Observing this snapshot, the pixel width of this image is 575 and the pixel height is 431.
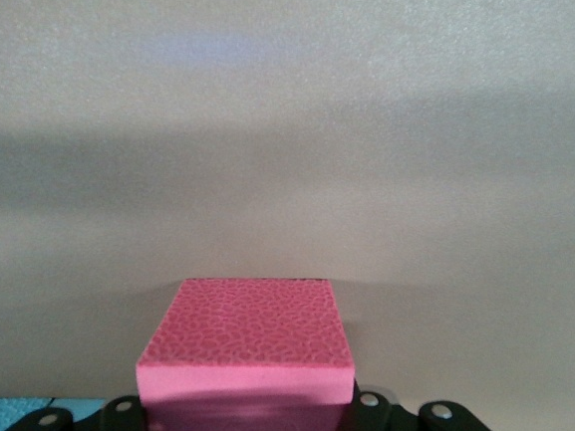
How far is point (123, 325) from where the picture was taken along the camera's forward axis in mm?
162

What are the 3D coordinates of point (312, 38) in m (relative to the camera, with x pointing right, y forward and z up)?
(0.008, 0.132, 0.061)

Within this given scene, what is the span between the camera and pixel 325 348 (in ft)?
0.370

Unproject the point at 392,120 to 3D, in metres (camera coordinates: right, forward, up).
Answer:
(0.038, 0.142, 0.035)

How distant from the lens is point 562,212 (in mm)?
156

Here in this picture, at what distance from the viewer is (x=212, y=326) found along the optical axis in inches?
4.82

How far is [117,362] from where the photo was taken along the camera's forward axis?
0.168m

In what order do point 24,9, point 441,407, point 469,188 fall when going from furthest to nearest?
point 469,188
point 24,9
point 441,407

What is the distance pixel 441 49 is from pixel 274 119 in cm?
6.3

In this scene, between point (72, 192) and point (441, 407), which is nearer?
point (441, 407)

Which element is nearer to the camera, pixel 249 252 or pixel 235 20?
pixel 235 20

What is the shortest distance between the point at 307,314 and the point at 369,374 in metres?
0.066

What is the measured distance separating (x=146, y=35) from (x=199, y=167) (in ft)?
0.156

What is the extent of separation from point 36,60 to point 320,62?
9.7 cm

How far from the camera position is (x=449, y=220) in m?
0.155

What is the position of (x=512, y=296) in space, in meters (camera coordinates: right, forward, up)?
(0.097, 0.166, -0.035)

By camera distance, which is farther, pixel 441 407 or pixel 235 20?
pixel 235 20

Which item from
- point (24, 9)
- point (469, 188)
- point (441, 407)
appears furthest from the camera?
point (469, 188)

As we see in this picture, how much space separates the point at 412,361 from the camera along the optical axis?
17.4 centimetres

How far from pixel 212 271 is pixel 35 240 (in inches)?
2.78

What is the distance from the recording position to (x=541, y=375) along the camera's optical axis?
18.0 cm

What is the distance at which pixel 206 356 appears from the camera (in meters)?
0.107

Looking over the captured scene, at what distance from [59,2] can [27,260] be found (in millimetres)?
96
